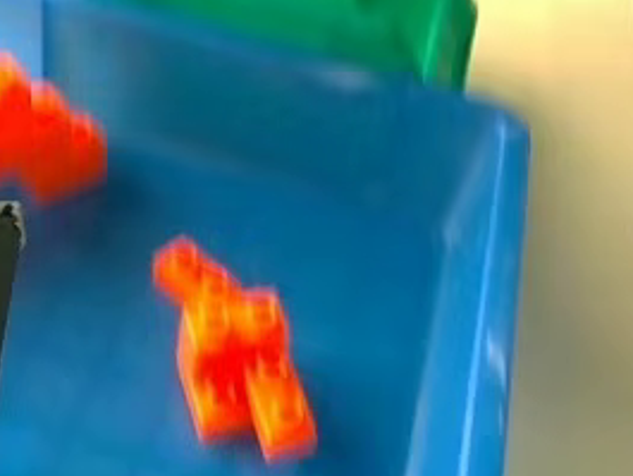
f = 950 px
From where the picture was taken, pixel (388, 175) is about 33.7 centimeters away.
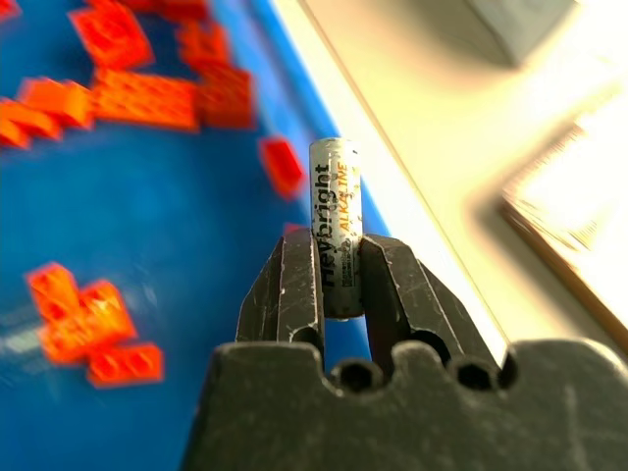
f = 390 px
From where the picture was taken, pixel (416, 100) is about 27.5 centimeters away.
